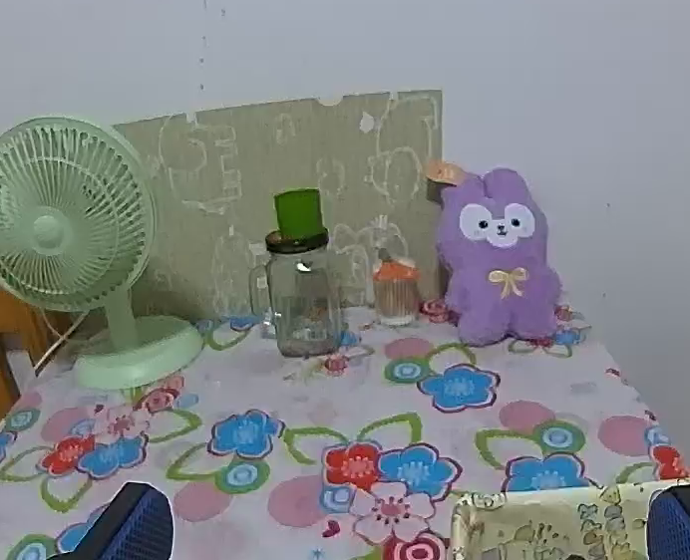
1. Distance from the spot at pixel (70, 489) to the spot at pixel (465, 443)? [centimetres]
I'd say 36.8 centimetres.
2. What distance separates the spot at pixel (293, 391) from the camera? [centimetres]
It's about 64.1 centimetres away.
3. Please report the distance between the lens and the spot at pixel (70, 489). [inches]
20.0 inches.
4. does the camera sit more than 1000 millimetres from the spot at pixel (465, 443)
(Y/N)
N.
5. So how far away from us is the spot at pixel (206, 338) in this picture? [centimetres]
I'd estimate 78.6 centimetres.
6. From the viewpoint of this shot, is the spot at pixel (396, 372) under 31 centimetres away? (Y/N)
N.
